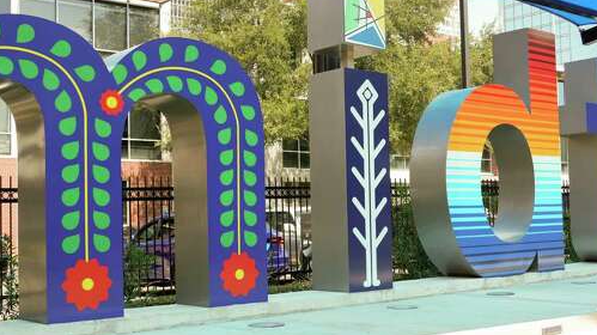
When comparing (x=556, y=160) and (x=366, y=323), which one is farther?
(x=556, y=160)

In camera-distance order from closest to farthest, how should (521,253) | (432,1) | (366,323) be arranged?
1. (366,323)
2. (521,253)
3. (432,1)

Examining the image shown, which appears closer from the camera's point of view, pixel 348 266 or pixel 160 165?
pixel 348 266

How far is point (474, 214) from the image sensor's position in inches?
456

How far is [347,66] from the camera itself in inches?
404

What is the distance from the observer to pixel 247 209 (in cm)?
943

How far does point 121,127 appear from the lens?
28.8ft

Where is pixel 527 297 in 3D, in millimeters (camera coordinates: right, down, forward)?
(2774, 1577, 10130)

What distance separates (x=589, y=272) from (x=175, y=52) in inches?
306

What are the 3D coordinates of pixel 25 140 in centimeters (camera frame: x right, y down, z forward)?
(-263, -26, 845)

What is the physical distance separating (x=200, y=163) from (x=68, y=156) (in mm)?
1520

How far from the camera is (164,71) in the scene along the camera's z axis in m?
8.92

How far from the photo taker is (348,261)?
10051mm

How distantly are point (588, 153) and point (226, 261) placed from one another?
7.51 meters

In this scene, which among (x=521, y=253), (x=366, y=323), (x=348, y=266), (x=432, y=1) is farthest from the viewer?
(x=432, y=1)

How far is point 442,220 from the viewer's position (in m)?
11.4

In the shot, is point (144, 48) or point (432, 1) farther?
point (432, 1)

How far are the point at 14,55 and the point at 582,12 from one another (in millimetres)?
10691

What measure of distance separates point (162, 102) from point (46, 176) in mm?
1752

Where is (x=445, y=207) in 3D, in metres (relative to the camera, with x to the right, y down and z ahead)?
(1.98, 0.54, 11.32)

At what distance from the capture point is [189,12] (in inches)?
1219

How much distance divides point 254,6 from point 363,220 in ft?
68.4

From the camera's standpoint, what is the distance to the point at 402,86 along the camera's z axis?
29110 mm
